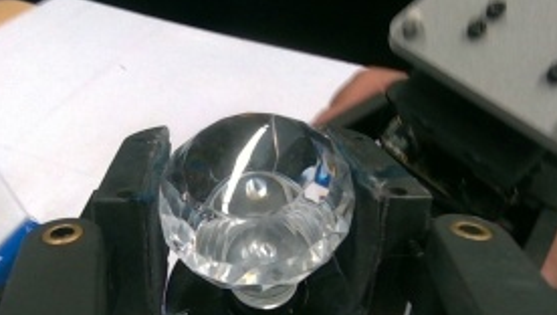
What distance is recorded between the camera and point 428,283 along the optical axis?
7.4 cm

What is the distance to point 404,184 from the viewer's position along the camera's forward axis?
0.269 ft

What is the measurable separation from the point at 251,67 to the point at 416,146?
1.101 feet

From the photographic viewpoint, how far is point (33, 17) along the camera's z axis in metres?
0.49

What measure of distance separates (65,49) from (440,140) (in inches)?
16.72

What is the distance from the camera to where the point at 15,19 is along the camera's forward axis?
481 mm

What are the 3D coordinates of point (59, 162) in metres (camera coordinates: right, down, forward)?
(-0.165, 0.003, 0.313)

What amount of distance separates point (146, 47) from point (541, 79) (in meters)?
0.43

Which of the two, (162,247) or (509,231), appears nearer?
(162,247)

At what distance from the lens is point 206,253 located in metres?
0.07

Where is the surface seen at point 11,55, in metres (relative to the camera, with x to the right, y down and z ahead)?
(-0.270, -0.104, 0.419)

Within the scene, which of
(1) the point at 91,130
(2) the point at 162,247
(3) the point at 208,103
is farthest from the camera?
(3) the point at 208,103

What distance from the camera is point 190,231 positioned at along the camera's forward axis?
76 millimetres

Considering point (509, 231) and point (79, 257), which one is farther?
point (509, 231)

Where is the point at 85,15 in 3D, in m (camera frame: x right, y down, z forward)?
(-0.232, -0.172, 0.515)

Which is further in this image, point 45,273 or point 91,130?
point 91,130

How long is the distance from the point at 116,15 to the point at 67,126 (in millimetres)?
233

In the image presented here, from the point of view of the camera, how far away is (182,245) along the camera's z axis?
7.7cm

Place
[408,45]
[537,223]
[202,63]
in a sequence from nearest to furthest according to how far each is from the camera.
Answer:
[408,45], [537,223], [202,63]

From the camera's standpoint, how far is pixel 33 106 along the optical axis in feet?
1.19

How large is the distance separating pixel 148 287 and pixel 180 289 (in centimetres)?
2.4

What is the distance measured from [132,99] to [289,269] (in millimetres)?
356

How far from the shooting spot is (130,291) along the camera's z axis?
3.05 inches
